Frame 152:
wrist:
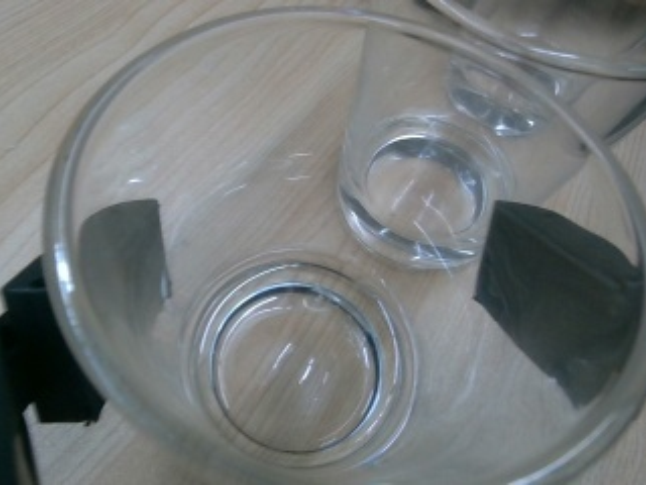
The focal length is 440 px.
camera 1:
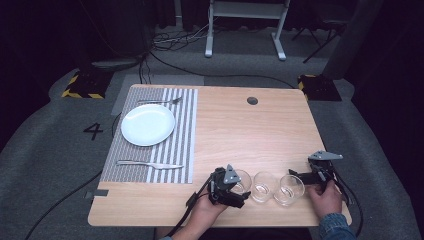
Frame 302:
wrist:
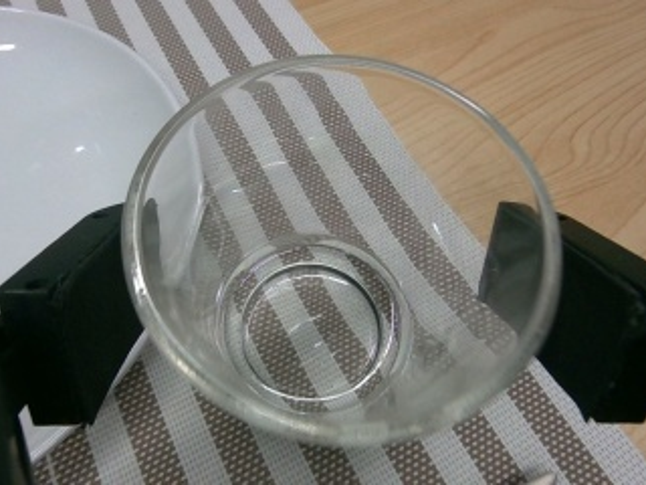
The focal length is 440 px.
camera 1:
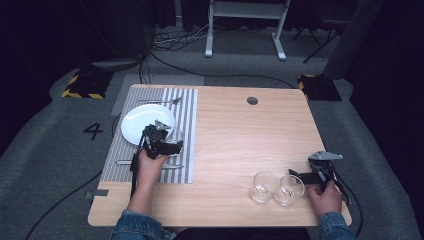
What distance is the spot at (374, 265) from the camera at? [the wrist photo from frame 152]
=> 141 millimetres.
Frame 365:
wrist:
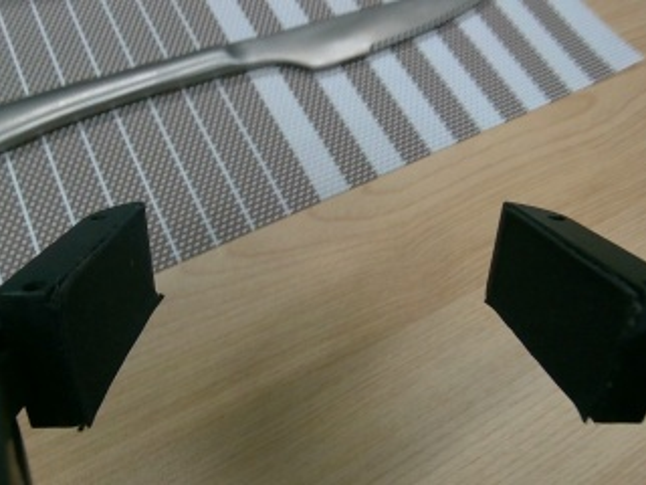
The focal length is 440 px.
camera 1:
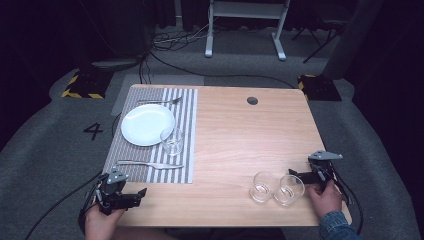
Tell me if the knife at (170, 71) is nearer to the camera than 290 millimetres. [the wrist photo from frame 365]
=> Yes.
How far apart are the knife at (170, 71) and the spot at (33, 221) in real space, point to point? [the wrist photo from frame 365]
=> 68 millimetres.
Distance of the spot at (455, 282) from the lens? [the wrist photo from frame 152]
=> 143 millimetres.
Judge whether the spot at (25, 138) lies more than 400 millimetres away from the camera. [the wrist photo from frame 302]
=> No.
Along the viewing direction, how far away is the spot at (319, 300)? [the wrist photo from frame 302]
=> 151 millimetres.
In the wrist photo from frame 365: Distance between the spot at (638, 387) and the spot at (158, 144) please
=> 142 millimetres.
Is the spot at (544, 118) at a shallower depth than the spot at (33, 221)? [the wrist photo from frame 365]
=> No.
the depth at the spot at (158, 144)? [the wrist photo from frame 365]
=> 147 millimetres.
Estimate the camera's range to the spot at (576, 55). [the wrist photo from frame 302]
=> 230 millimetres.
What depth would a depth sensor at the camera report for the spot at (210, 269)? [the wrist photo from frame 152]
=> 131 millimetres.
